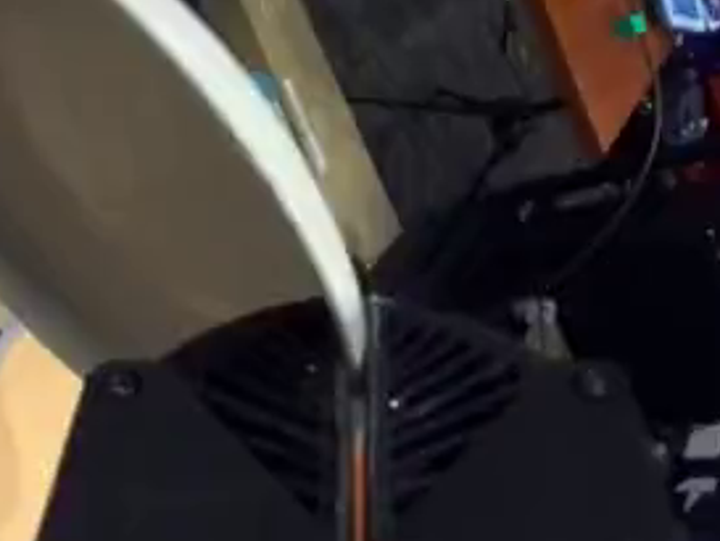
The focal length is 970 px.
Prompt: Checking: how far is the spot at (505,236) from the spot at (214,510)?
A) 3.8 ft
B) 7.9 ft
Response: B

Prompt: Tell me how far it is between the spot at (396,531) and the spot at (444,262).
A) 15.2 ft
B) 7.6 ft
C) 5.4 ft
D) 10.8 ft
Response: B

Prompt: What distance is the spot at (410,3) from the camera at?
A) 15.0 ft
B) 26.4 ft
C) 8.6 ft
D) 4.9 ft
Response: C

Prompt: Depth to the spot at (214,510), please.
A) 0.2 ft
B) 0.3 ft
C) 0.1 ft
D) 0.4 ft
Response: D

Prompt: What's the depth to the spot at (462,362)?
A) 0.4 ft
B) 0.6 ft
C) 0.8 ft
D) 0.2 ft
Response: B

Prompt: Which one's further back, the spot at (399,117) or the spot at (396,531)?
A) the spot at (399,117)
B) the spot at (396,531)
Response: A

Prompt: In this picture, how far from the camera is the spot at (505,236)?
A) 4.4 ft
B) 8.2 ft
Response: B

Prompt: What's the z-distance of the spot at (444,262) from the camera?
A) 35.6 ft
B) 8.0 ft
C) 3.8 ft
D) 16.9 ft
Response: B

